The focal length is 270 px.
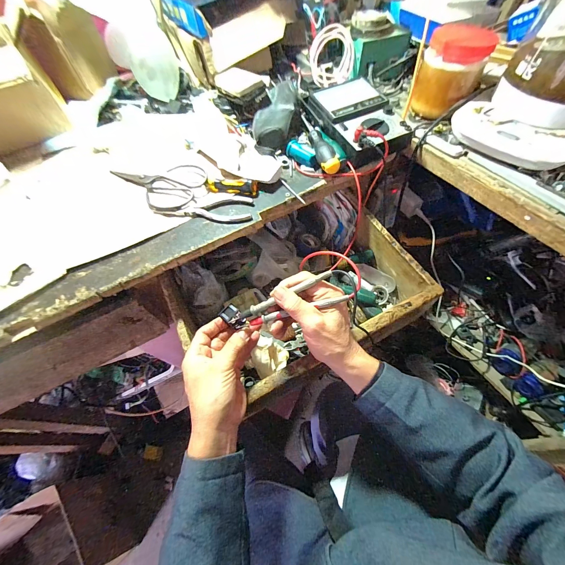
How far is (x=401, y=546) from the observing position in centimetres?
25.0

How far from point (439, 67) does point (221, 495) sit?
0.653 meters

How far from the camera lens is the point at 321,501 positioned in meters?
0.408

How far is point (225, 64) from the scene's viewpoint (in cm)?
53.8

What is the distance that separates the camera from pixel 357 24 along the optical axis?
50.3 centimetres

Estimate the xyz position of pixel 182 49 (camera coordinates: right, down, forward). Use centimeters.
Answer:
(-22.4, -52.1, 59.9)

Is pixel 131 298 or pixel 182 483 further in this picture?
pixel 131 298

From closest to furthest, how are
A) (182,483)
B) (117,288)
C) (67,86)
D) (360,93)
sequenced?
(182,483) < (117,288) < (360,93) < (67,86)

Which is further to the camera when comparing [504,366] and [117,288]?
[504,366]

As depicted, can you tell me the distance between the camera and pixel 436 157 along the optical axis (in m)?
0.446

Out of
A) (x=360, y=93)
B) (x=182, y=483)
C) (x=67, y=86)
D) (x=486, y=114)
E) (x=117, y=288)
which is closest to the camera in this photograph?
(x=182, y=483)

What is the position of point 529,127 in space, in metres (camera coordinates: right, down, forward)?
(0.359, -0.225, 0.388)

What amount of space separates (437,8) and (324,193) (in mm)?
430

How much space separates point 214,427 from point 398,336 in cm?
71.2

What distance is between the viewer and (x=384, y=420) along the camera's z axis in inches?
12.89

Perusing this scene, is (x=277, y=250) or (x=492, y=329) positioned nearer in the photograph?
(x=277, y=250)

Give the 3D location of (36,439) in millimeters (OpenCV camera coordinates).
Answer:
(-744, 475, 807)

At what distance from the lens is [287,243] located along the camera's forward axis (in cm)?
55.1

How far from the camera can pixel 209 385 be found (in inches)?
12.08

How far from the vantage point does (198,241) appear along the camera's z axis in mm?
390

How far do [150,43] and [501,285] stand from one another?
0.952 m

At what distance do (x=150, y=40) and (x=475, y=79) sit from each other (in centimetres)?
62.7

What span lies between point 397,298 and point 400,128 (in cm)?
29.2
